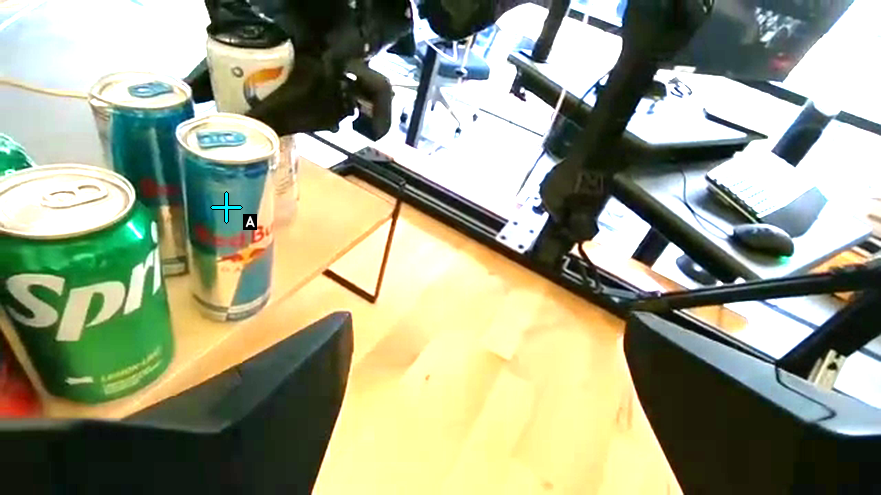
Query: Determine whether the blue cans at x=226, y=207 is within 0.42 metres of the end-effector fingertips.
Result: Yes.
